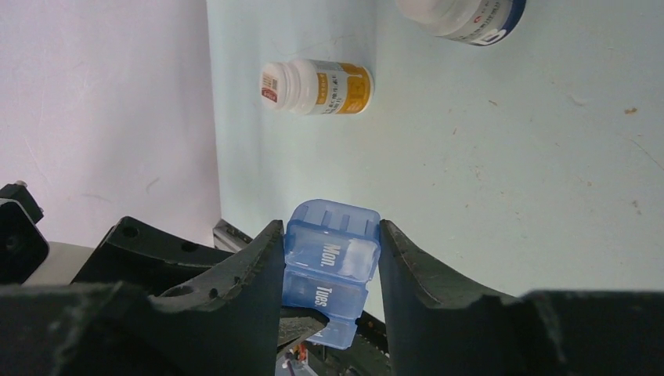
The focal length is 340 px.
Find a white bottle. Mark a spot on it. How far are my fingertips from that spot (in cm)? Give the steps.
Where the fingertips would meet: pixel (333, 228), depth ≈ 14.9 cm
White bottle: pixel (308, 86), depth ≈ 28.6 cm
Forward = object depth − fingertip depth = 28.6 − 14.9 = 13.7 cm
Right of the fingertips ≈ -2.2 cm
Down from the fingertips ≈ -10.4 cm
Distance = √(forward² + right² + down²) = √(13.7² + (-2.2)² + (-10.4)²) = 17.3 cm
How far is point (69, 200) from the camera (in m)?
0.578
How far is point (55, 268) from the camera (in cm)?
16.9
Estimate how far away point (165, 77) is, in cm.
63.3
